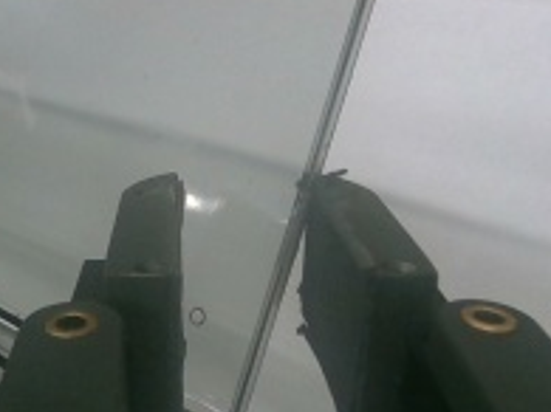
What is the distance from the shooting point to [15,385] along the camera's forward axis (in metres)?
0.058

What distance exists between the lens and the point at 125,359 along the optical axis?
0.218 feet

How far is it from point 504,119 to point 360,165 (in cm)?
4.2

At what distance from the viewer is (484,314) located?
0.247ft

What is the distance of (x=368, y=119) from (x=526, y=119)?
44mm

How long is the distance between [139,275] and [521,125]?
0.469ft

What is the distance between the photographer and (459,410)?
2.53 inches

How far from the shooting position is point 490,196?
0.172m

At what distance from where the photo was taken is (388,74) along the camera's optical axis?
209 millimetres

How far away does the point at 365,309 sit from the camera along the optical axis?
0.252 feet

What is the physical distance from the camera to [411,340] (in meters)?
0.078

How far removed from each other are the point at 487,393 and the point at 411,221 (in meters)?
0.113

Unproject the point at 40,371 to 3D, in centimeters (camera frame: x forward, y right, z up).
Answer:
(6.0, -2.4, -1.7)

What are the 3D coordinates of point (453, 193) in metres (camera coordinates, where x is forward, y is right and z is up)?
(0.174, 0.048, 0.003)

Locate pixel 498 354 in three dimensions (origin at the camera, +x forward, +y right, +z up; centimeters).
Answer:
(6.7, 2.3, -1.6)

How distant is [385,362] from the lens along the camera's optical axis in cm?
7.9
